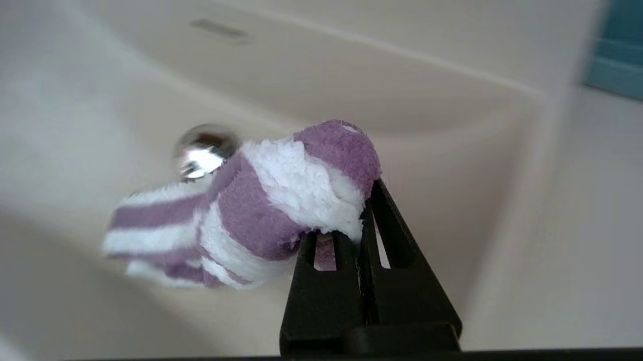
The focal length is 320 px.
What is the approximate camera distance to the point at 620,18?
0.22 meters

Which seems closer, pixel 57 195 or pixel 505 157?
pixel 505 157

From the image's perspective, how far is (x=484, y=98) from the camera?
0.704 ft

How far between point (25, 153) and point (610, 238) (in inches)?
23.51

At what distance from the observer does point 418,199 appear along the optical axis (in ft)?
0.89

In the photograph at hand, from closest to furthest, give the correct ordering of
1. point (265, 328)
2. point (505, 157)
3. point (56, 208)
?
point (505, 157) < point (265, 328) < point (56, 208)

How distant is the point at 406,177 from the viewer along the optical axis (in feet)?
0.93

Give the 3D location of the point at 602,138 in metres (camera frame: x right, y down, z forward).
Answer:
(0.212, -0.034, 0.243)

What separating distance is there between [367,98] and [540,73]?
0.12 metres

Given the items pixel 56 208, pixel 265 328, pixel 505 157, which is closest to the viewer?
pixel 505 157

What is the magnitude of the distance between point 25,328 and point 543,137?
37.3 cm

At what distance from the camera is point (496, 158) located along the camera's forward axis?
0.22 meters

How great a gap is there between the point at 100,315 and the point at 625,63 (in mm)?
461

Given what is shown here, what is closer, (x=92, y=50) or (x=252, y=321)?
(x=252, y=321)

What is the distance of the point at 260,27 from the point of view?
28.2 centimetres

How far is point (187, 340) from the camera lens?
0.29 m

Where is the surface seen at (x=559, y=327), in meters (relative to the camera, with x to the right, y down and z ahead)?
(0.157, 0.097, 0.213)

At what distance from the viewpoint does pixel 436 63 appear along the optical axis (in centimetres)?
21.9

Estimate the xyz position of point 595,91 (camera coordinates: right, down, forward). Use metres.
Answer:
(0.217, -0.073, 0.255)

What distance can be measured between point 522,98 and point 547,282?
5.02 inches

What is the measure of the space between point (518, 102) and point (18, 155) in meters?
0.53

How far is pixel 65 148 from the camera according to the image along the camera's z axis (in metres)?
0.40
